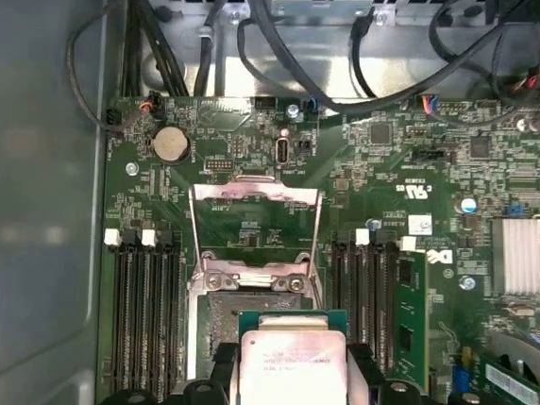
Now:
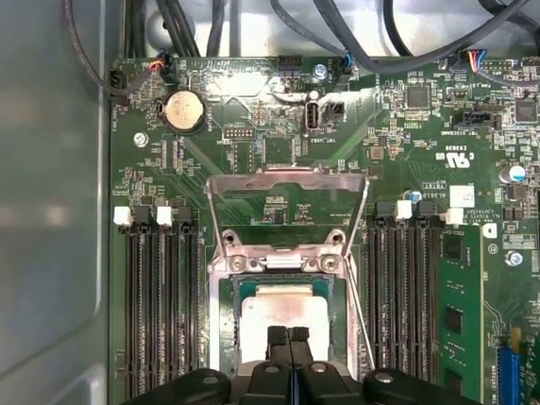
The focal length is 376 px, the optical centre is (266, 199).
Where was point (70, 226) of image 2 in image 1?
[67, 244]
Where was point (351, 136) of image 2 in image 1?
[319, 168]
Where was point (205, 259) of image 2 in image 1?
[185, 276]
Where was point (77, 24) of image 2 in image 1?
[78, 71]
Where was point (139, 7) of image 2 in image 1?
[136, 50]
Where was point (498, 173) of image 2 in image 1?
[454, 204]
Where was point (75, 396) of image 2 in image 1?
[65, 396]
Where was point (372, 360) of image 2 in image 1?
hidden
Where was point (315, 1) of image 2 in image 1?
[278, 57]
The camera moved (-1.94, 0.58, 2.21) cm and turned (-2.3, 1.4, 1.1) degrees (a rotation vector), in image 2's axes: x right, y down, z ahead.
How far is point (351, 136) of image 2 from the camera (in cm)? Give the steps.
Same point in image 1: (319, 168)
Lens distortion: small
With the camera's turn undone = (319, 168) rotated by (2.3, -1.4, -1.1) degrees = (309, 152)
Shift in x = 309 - 351 = -42 px
Pixels from centre = 309 - 266 = 43 px
Depth = (focal length * move right - pixels from centre * move ahead) / shift = (376 * (-1.94) - 43 * 2.21) / (-42) = (-729.44 - 95.03) / (-42) = -824.47 / (-42) = 19.6 cm
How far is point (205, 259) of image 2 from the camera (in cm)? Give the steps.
Same point in image 1: (185, 276)
Lens distortion: small
With the camera's turn undone = (185, 276) rotated by (2.3, -1.4, -1.1) degrees = (177, 262)
Shift in x = 177 - 205 = -28 px
Pixels from centre = 177 - 266 = -89 px
Depth = (focal length * move right - pixels from centre * move ahead) / shift = (376 * (-1.94) - (-89) * 2.21) / (-28) = (-729.44 - (-196.69)) / (-28) = -532.75 / (-28) = 19.0 cm
